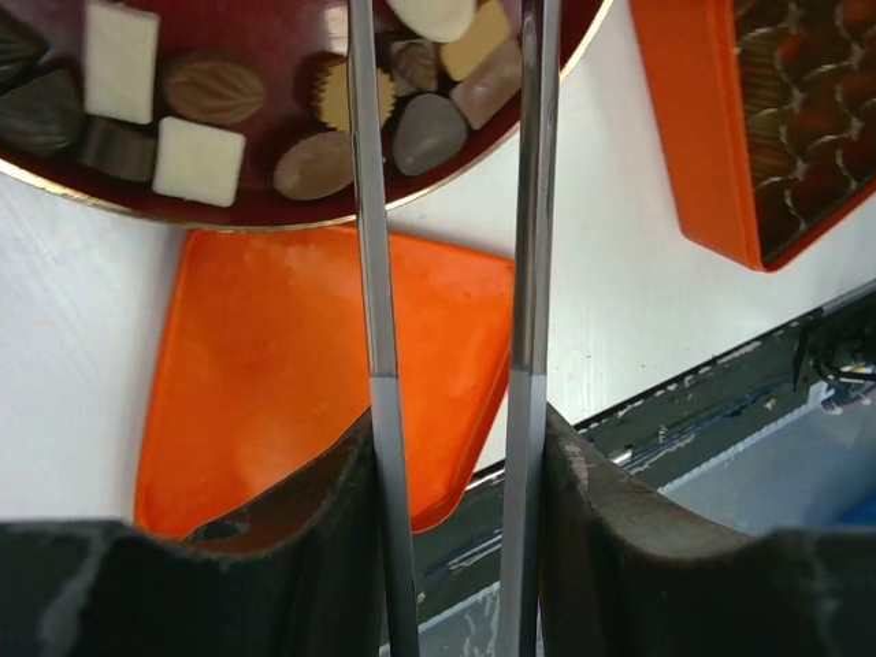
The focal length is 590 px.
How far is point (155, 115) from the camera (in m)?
0.204
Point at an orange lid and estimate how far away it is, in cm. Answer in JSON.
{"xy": [260, 383], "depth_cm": 28.5}
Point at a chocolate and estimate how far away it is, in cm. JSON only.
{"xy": [211, 85], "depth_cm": 20.3}
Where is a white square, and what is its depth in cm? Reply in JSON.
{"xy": [200, 149], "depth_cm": 21.0}
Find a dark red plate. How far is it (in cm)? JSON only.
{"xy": [284, 33], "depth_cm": 21.9}
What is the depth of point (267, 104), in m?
0.226
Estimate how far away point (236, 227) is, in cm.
22.2
